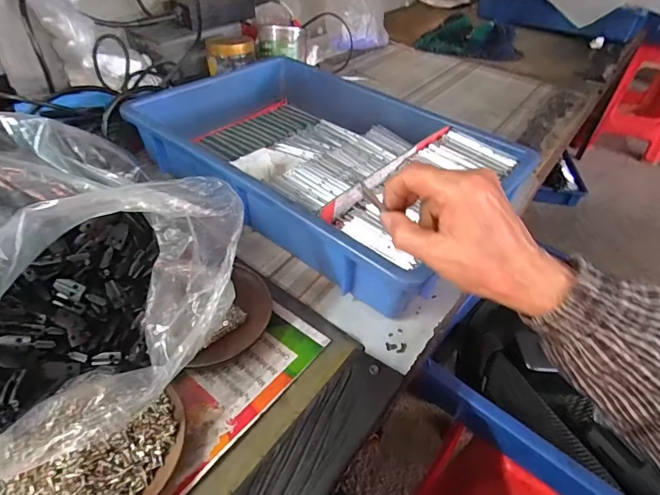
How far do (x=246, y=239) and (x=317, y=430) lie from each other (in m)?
0.231

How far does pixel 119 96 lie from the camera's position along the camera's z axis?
52.9cm

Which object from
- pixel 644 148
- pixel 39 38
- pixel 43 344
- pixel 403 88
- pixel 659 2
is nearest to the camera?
pixel 43 344

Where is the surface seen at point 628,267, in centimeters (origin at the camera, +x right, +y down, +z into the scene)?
(105.3, 6.9, 149.1)

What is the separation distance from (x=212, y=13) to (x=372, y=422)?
0.653m

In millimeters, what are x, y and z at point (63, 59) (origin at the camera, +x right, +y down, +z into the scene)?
(-367, -259, 582)

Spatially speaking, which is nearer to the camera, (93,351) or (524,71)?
(93,351)

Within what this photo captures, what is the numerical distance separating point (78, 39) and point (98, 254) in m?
0.358

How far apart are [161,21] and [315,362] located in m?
0.578

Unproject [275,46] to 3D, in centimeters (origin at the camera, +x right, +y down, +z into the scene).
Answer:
(-9.0, -33.0, 69.2)

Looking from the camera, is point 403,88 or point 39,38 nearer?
point 39,38

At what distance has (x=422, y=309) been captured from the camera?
41.2cm

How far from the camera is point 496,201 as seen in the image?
256 mm

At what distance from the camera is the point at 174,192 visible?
313 millimetres

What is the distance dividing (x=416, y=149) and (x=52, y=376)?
16.38 inches

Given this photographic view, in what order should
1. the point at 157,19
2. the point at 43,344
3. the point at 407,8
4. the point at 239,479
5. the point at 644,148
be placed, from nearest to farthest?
1. the point at 239,479
2. the point at 43,344
3. the point at 157,19
4. the point at 407,8
5. the point at 644,148

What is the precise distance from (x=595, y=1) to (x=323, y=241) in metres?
1.217

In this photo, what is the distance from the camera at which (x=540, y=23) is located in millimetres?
1176

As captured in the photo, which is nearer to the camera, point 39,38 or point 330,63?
point 39,38

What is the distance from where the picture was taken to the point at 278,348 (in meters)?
0.367

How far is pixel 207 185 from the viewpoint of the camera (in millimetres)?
330

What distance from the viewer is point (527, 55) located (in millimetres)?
1074

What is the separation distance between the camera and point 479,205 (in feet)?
0.829
